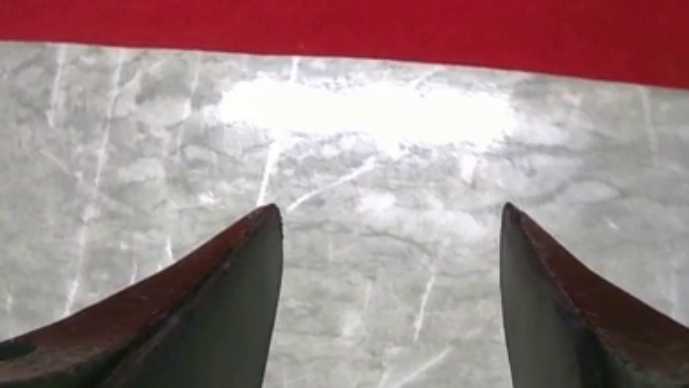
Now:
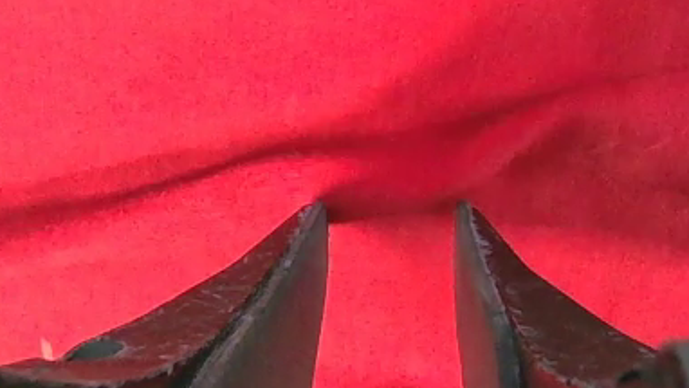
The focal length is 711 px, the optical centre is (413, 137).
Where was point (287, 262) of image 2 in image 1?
on the gripper
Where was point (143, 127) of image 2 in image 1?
out of view
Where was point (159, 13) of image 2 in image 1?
out of view
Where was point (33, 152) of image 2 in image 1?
out of view
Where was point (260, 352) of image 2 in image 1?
on the gripper
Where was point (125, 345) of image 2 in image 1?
on the gripper
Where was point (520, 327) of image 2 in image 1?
on the gripper
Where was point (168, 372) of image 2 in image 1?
on the gripper
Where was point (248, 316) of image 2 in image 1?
on the gripper
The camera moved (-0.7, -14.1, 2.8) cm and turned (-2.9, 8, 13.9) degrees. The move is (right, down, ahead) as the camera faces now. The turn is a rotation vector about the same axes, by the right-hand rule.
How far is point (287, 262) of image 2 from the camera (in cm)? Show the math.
In image 1: it moves with the camera, so can't triangulate
Depth ~ 11.2 cm
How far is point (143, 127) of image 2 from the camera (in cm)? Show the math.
In image 1: out of view, so can't triangulate
Depth ~ 15.7 cm
